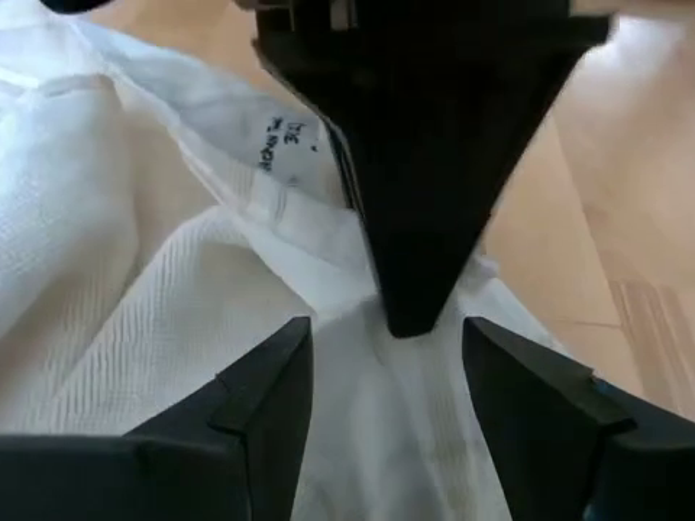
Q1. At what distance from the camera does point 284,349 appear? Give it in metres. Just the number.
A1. 0.086

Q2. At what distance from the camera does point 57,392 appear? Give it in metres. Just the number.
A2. 0.132

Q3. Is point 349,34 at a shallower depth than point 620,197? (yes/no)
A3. yes

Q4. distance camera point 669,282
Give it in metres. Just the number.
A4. 0.186

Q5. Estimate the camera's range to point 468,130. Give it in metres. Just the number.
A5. 0.092

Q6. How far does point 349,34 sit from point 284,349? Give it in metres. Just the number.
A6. 0.055

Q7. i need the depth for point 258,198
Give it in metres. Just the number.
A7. 0.148

